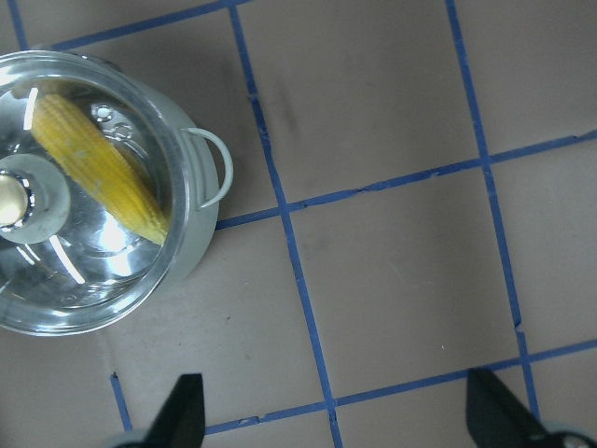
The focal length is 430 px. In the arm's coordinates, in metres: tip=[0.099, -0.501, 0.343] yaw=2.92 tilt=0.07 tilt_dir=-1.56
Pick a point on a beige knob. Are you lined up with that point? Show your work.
Beige knob: at (13, 193)
Spot straight below the gripper: (317, 266)
Offset right in the picture ≈ -0.218 m
Offset up in the picture ≈ 0.080 m
Picture right, in the arm's axes = (cos(yaw), sin(yaw)) = (cos(2.92), sin(2.92)) = (-0.976, 0.220)
Picture up, in the arm's axes = (-sin(yaw), cos(yaw)) = (-0.220, -0.976)
Move = offset right × picture right + offset up × picture up = -0.218 × (-0.976, 0.220) + 0.080 × (-0.220, -0.976) = (0.195, -0.126) m
New position = tip + move = (0.099, -0.501) + (0.195, -0.126) = (0.294, -0.627) m
Distance to move = √(0.195² + (-0.126)²) = 0.232 m
Lined up (within 0.02 m)? 0.232 ≥ 0.02, so no
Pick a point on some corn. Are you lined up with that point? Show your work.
Corn: at (86, 156)
Spot straight below the gripper: (317, 266)
Offset right in the picture ≈ -0.214 m
Offset up in the picture ≈ 0.119 m
Picture right, in the arm's axes = (cos(yaw), sin(yaw)) = (cos(2.92), sin(2.92)) = (-0.976, 0.220)
Picture up, in the arm's axes = (-sin(yaw), cos(yaw)) = (-0.220, -0.976)
Move = offset right × picture right + offset up × picture up = -0.214 × (-0.976, 0.220) + 0.119 × (-0.220, -0.976) = (0.183, -0.163) m
New position = tip + move = (0.099, -0.501) + (0.183, -0.163) = (0.282, -0.664) m
Distance to move = √(0.183² + (-0.163)²) = 0.245 m
Lined up (within 0.02 m)? 0.245 ≥ 0.02, so no
